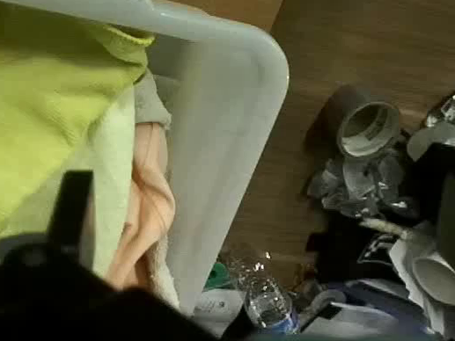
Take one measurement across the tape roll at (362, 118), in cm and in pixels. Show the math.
Actual size ≈ 10.1 cm
Opposite edges: (325, 108), (392, 142)
Size in the image = √((392 - 325)² + (142 - 108)²) = 75 px
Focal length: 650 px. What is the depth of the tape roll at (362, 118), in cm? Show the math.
Depth = focal length × actual size / size in the image = 650 × 10.1 / 75 = 87.5 cm
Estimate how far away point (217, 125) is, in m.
0.410
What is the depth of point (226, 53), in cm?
38.2
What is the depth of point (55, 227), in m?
0.129
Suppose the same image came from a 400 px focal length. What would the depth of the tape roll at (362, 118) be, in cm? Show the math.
Depth = focal length × actual size / size in the image = 400 × 10.1 / 75 = 53.9 cm
